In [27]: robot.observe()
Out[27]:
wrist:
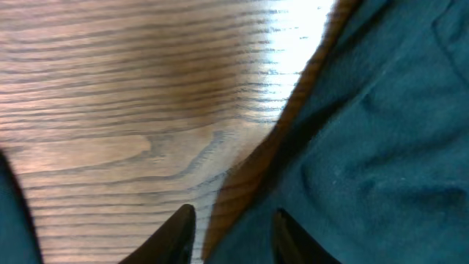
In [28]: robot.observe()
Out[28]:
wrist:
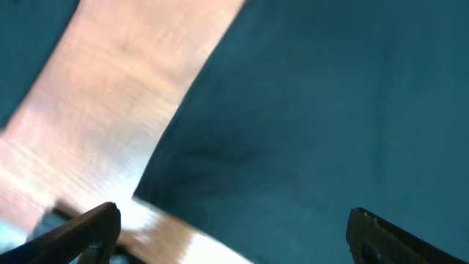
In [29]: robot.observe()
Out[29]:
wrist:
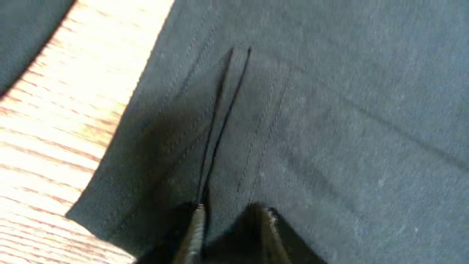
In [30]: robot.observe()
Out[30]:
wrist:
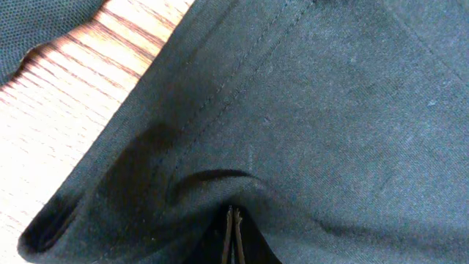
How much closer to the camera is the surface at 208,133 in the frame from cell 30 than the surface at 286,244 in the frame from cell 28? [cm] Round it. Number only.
21

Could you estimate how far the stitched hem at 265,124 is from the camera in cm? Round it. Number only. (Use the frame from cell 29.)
11

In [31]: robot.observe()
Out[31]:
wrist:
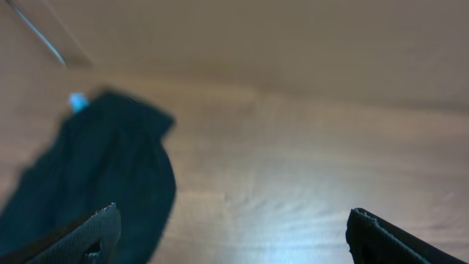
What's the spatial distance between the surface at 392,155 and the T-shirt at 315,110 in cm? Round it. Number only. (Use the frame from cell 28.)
11

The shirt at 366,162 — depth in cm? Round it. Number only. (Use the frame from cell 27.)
12

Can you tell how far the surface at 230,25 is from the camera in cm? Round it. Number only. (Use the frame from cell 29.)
12

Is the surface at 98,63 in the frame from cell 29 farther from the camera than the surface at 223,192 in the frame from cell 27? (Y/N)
N.

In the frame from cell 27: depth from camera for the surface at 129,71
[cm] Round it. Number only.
12

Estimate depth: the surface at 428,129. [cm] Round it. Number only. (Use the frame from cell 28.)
28

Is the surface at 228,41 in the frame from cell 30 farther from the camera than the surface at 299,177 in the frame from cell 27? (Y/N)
N.

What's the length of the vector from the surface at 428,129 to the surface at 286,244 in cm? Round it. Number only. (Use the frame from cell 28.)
22

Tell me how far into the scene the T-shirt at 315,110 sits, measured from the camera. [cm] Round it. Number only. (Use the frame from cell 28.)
28

